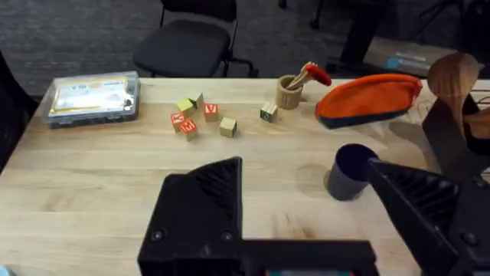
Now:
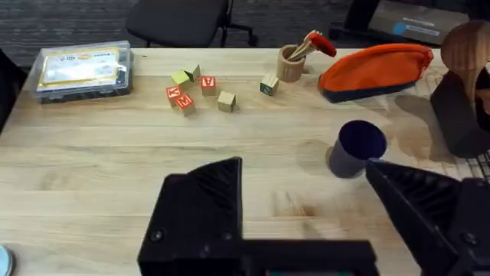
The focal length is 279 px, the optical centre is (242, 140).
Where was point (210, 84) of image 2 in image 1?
[213, 111]
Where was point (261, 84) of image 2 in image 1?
[261, 111]
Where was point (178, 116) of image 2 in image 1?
[182, 140]
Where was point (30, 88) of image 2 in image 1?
[41, 114]
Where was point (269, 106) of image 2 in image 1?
[268, 131]
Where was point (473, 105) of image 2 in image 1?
[462, 129]
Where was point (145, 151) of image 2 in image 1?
[149, 174]
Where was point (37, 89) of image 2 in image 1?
[49, 114]
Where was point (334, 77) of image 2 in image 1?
[330, 105]
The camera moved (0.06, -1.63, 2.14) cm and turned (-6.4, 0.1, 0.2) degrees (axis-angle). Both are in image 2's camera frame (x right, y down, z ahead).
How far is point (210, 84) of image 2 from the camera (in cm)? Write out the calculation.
Same point in image 1: (213, 111)
Lens distortion: small
With the camera's turn undone = (213, 111) rotated by (6.4, -0.1, -0.2) degrees = (212, 79)
Shift in y = 79 - 84 = -5 px, too small to triangulate
Depth ≈ 59.2 cm
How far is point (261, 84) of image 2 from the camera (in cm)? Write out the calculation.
Same point in image 1: (261, 111)
Lens distortion: small
With the camera's turn undone = (261, 111) rotated by (6.4, -0.1, -0.2) degrees = (261, 79)
Shift in y = 79 - 84 = -5 px, too small to triangulate
Depth ≈ 60.4 cm
